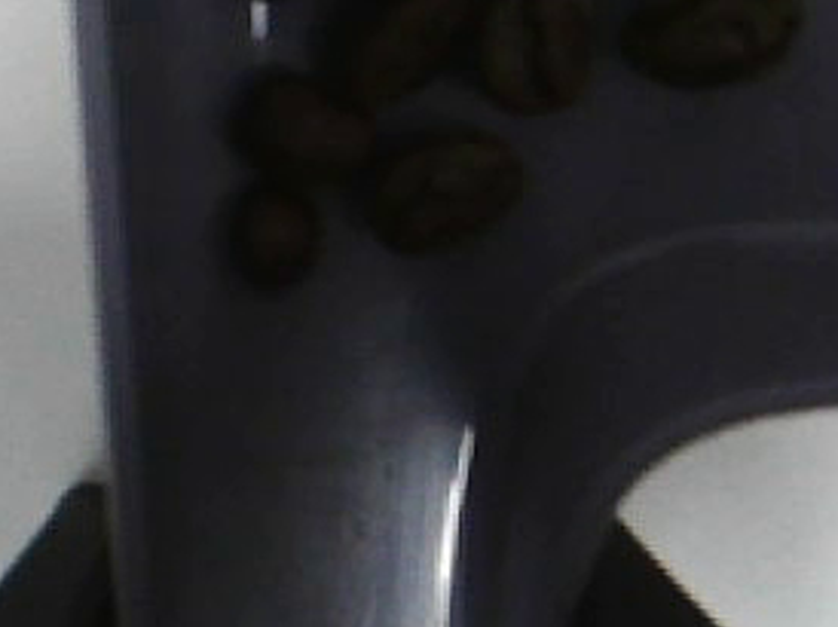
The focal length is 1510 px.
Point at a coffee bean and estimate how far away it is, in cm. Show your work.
Position in the image: (726, 22)
Edge pixels: (625, 27), (799, 27)
Size in pixels = 799 - 625 = 174 px
True size ≈ 1.4 cm
Distance = focal length × true size / size in pixels = 1510 × 1.4 / 174 = 12.1 cm
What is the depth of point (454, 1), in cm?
11.9
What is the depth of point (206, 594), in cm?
13.6
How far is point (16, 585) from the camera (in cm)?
9.9
